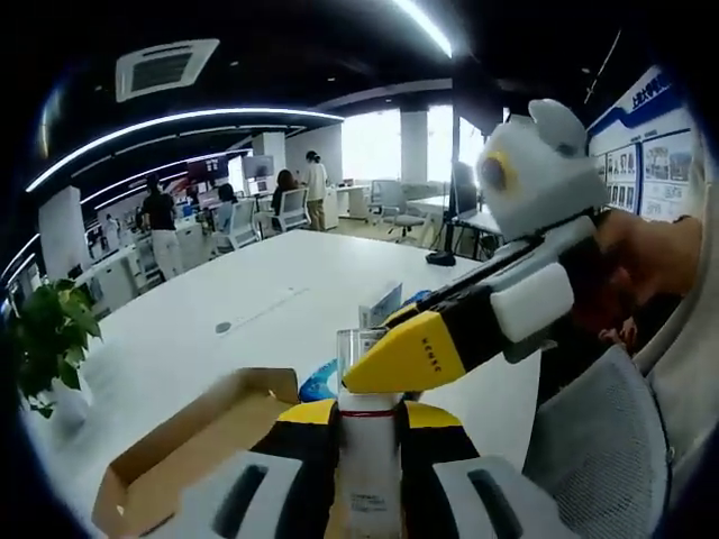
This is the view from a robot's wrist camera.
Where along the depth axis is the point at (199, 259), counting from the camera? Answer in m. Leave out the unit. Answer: 2.29
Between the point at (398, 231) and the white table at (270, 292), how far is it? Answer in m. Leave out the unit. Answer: 3.22
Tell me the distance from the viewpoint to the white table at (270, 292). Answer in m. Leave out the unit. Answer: 0.60
